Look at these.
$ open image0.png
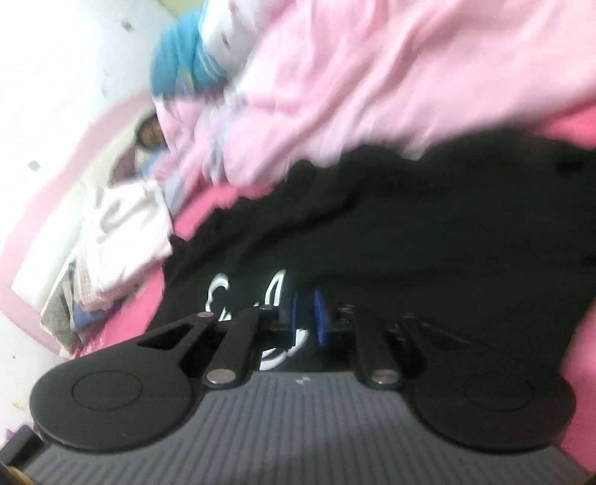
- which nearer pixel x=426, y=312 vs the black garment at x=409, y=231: Pixel x=426, y=312.
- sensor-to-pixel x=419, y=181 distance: 0.175m.
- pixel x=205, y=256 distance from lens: 0.339m.
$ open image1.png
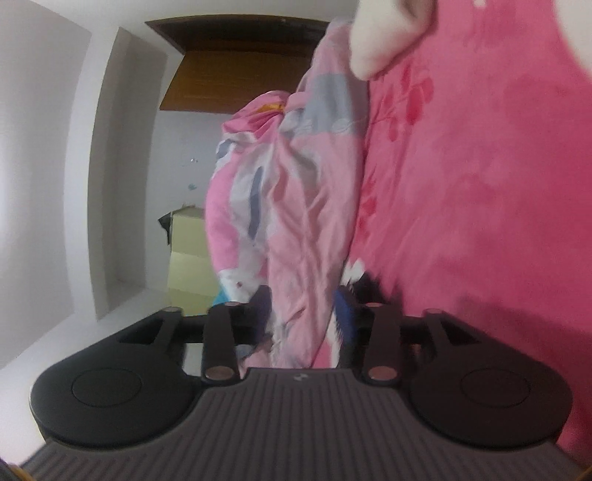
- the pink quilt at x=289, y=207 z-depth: 0.650m.
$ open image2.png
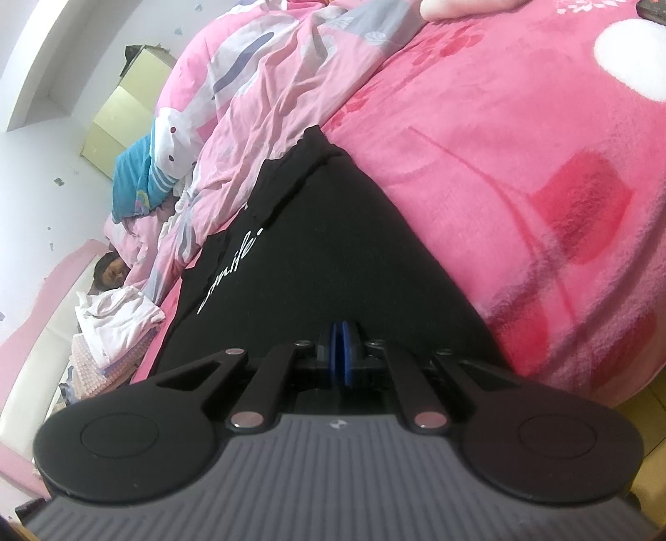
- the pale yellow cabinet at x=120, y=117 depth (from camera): 1.774m.
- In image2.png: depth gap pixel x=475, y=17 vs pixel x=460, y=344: 0.207m.
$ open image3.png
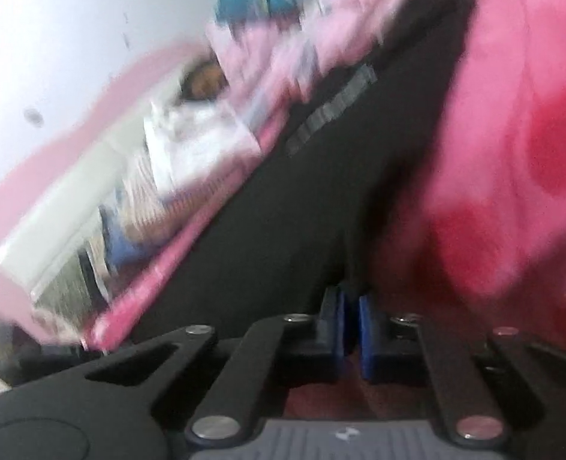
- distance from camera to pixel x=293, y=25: 1.194m.
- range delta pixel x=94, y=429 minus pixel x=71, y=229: -1.405m.
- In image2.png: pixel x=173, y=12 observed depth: 1.776m.
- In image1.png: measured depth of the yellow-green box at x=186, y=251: 2.354m.
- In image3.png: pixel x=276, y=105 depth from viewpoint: 1.045m.
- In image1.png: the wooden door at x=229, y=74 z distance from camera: 2.214m.
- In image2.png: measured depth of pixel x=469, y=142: 0.166m.
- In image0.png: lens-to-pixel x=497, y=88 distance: 0.153m.
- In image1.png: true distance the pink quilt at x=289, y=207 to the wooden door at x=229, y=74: 2.169m.
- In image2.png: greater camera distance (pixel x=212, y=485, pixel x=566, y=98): Pixel x=566, y=98.
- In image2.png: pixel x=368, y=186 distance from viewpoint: 0.218m.
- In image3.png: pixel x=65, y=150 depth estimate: 1.566m.
